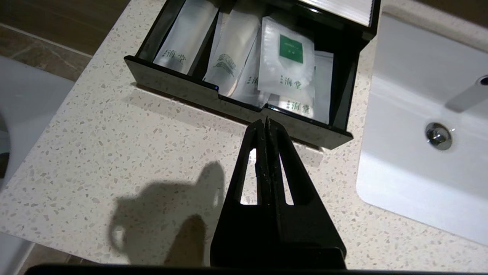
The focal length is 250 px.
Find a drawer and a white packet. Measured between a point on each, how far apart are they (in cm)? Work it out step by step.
Drawer: pixel (343, 35), depth ~ 26.2 cm
White packet: pixel (178, 50), depth ~ 24.7 cm
Gap across the image ~ 17.2 cm
Depth gap = 26.2 - 24.7 = 1.5 cm
Total distance = sqrt(gap across the image**2 + depth gap**2) = sqrt(17.2**2 + 1.5**2) = 17.3 cm
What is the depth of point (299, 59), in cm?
26.3
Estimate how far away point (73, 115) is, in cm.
24.3
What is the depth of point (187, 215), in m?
0.231
